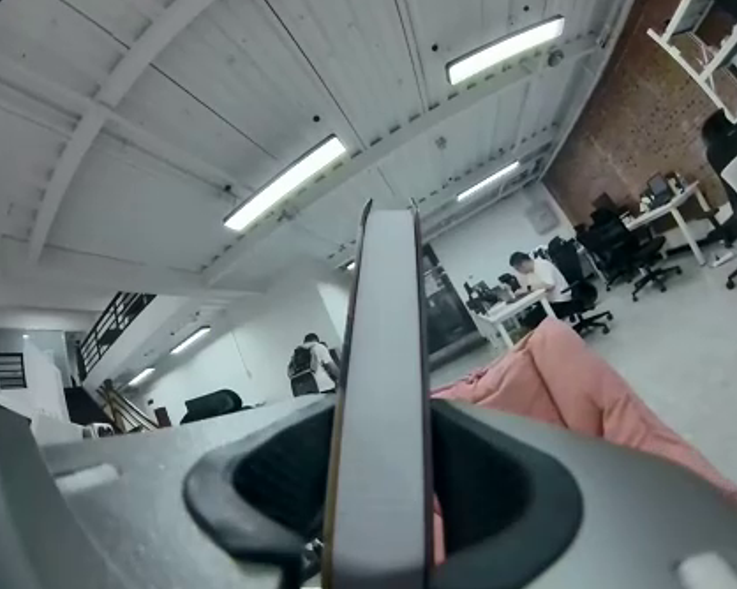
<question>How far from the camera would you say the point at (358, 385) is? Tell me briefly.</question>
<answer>3.6 in or so.</answer>
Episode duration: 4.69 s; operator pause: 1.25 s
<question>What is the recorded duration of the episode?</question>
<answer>4.69 s</answer>
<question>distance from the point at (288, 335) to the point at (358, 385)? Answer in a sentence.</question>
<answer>It comes to 173.1 in.</answer>
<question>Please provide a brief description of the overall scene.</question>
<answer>The photograph shows a tilted, wide-angle view of an office with desks, office chairs and a brick wall on the right. In the foreground, a gripper surrounds an upright, slab-like object with a pale edge, beside a piece of pink fabric. Two people are visible in the background, one seated at a desk and the other standing.</answer>
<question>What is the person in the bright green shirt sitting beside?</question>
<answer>A desk, but the shirt is white.</answer>
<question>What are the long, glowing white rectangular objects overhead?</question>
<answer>Ceiling lights.</answer>
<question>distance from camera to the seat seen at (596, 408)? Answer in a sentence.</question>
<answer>I'd say 19.4 in.</answer>
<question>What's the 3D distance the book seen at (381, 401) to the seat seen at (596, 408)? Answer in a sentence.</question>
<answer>I get 28.3 in.</answer>
